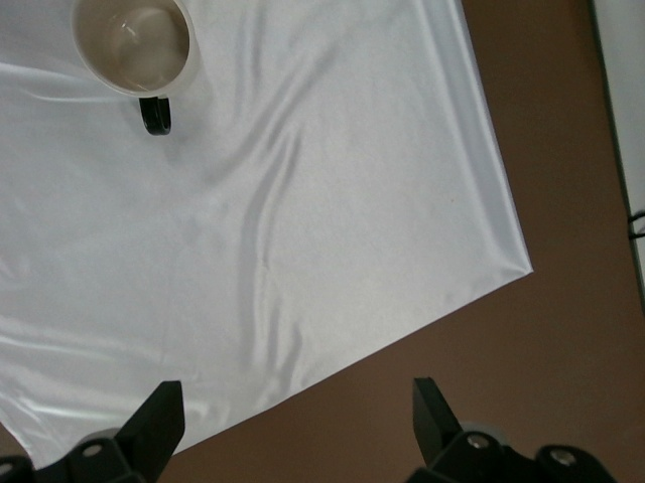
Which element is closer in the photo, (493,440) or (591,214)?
(493,440)

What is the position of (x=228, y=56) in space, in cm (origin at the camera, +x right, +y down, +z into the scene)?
(-10.2, -19.7, 40.9)

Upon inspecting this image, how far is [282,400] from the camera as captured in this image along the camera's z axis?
535mm

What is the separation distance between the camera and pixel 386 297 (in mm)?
525

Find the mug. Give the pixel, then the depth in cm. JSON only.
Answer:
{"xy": [134, 42], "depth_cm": 38.7}

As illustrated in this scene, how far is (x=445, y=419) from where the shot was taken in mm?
117

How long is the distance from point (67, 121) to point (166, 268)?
18.4 centimetres

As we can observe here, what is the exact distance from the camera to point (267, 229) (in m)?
0.468

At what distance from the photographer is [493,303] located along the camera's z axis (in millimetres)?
564

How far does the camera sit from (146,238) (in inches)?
17.48

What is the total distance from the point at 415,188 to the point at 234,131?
0.230 m

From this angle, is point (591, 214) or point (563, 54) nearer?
point (563, 54)

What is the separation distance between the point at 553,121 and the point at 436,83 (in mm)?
175

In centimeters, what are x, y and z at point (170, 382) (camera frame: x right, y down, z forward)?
(-5.8, 5.2, 14.5)

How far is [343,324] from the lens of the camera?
523 mm

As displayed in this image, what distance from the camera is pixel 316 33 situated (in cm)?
42.0

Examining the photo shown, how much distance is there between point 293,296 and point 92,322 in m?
0.240

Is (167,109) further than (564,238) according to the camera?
No
